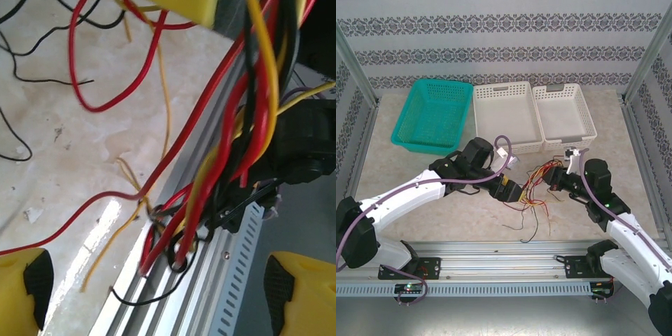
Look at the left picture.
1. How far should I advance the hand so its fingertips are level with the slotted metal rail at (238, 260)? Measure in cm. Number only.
22.4
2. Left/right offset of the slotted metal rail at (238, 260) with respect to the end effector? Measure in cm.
right by 10.5
